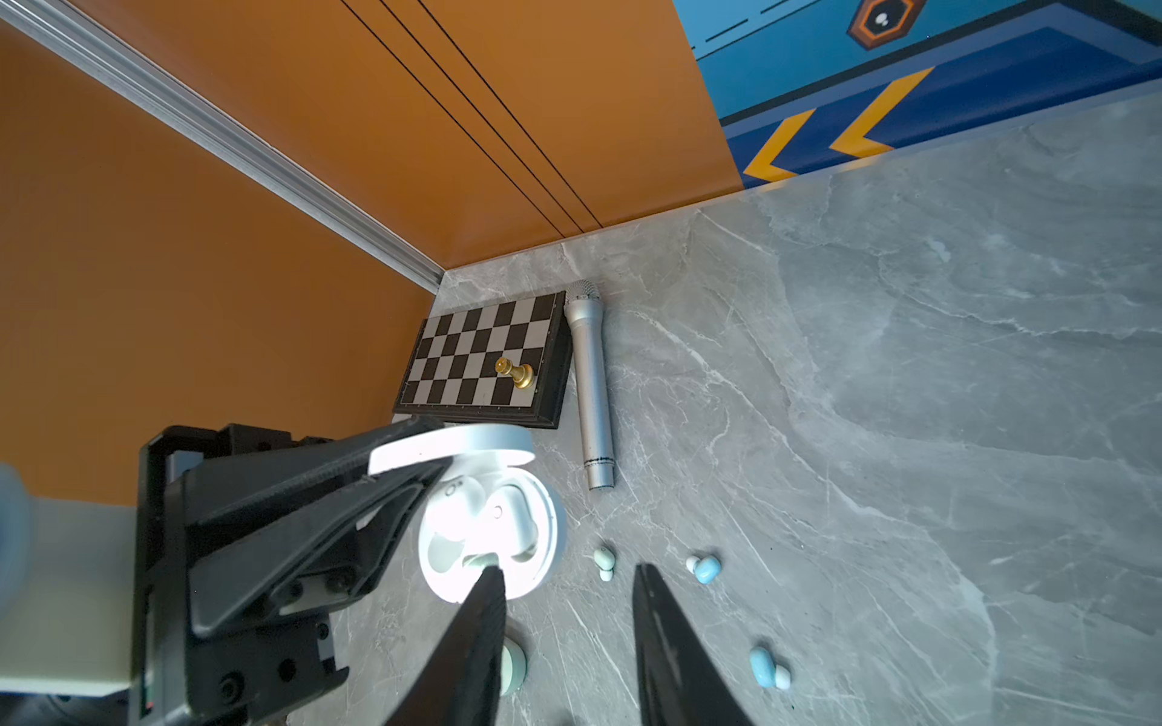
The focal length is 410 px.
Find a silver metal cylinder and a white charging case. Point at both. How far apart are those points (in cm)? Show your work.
Silver metal cylinder: at (583, 300), depth ≈ 47.8 cm
White charging case: at (490, 449), depth ≈ 13.1 cm
Difference across the image ≈ 9.5 cm
Depth difference = 47.8 - 13.1 = 34.7 cm
Straight-line distance = sqrt(difference across the image^2 + depth difference^2) = sqrt(9.5^2 + 34.7^2) = 36.0 cm
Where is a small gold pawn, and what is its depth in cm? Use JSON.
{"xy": [522, 374], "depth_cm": 48.0}
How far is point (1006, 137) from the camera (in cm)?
32.7
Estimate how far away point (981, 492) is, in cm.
26.0
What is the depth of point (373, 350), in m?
0.764
